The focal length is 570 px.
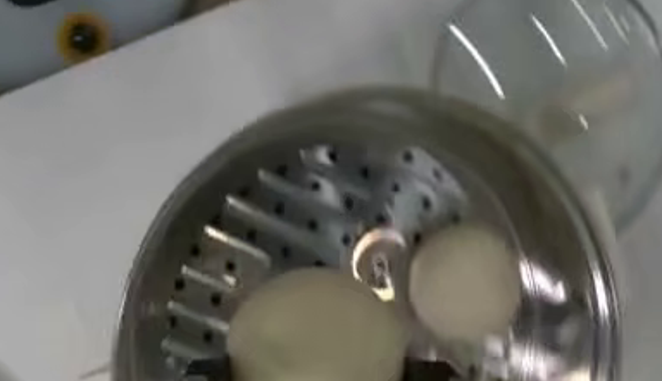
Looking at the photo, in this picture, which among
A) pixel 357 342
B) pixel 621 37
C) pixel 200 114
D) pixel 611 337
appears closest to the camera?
pixel 357 342

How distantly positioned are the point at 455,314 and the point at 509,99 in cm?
30.3

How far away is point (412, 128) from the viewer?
377 mm

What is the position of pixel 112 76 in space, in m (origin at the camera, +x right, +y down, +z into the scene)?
(-0.186, -0.096, 0.476)

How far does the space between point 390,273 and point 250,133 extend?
150mm

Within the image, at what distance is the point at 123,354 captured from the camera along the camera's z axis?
27.1 cm

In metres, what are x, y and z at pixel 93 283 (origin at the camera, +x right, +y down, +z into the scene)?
(-0.200, 0.078, 0.458)

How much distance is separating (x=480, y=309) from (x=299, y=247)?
4.71 inches

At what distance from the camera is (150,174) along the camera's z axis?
479mm

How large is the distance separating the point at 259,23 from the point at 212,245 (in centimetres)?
25.2

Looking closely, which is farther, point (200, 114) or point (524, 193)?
point (200, 114)

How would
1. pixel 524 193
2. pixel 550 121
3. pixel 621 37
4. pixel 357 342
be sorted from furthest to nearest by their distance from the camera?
pixel 621 37 → pixel 550 121 → pixel 524 193 → pixel 357 342

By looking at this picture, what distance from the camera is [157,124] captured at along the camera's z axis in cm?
48.5

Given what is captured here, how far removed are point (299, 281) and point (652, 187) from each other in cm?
53.2

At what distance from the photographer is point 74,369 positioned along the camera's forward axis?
0.448 m

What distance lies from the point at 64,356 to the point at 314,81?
1.067ft

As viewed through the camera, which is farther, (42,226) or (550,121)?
(550,121)

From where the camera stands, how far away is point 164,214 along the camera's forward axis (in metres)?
0.273

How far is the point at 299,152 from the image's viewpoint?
0.369 meters

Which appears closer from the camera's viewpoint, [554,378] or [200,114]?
[554,378]

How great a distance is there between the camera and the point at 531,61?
0.597m

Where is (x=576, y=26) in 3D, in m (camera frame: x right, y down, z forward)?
(0.252, -0.167, 0.614)

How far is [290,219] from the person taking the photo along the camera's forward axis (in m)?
0.365
